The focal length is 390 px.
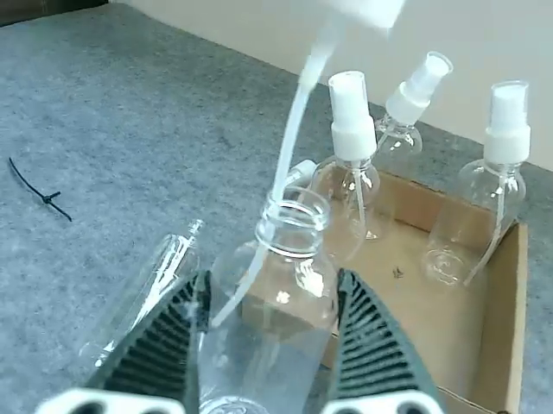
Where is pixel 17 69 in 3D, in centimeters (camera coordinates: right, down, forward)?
(-32.0, -16.5, 46.3)

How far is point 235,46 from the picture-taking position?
565mm

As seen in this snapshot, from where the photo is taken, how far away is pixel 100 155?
0.358 m

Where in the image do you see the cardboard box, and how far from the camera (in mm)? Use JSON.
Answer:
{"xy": [510, 294], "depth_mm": 241}

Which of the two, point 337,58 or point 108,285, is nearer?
point 108,285

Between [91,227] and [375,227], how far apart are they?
22.1 centimetres

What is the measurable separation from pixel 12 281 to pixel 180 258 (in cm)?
10.6

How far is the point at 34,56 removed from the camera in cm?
49.1

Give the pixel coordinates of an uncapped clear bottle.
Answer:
(151, 285)

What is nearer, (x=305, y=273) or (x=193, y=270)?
(x=305, y=273)

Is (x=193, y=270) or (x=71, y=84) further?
(x=71, y=84)

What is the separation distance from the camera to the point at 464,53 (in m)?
0.402

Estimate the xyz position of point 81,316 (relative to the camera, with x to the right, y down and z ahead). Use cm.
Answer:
(-12.6, 6.7, 24.0)

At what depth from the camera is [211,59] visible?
53.3 cm

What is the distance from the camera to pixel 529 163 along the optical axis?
1.377ft

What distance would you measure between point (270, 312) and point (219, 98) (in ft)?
1.281

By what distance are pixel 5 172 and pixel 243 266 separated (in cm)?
31.5

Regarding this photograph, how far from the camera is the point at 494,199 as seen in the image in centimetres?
23.3

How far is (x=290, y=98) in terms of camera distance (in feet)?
1.555
